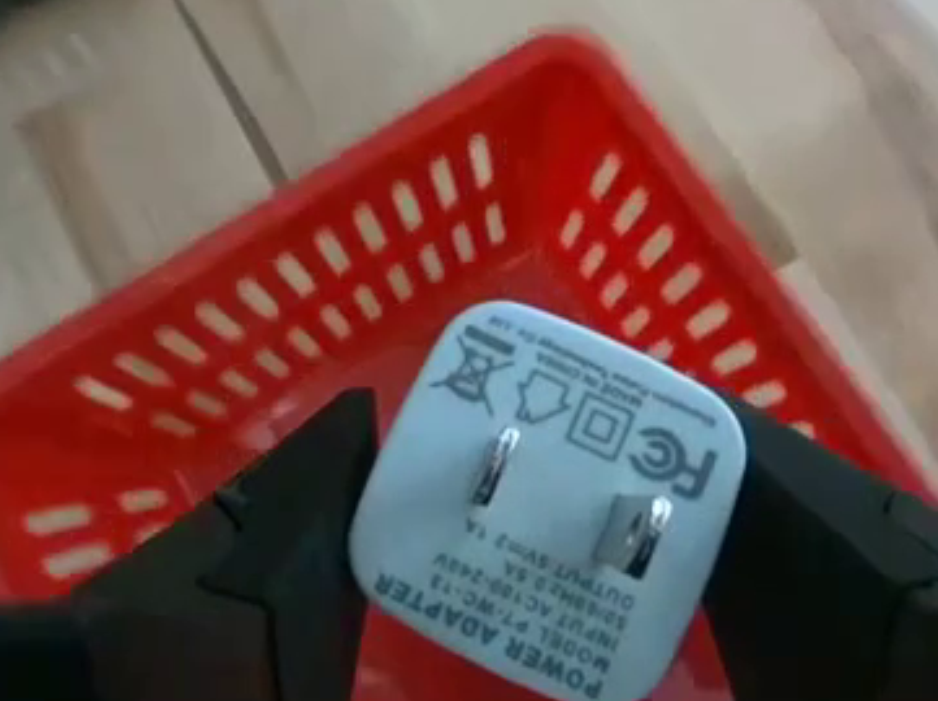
The estimated width of the small pale-blue plug block at pixel (546, 507) is 34 mm.
The small pale-blue plug block at pixel (546, 507) lies at a distance from the red basket at pixel (154, 463) of about 101 mm.
Between the red basket at pixel (154, 463) and the small pale-blue plug block at pixel (546, 507), the greater distance from the camera belongs to the red basket.
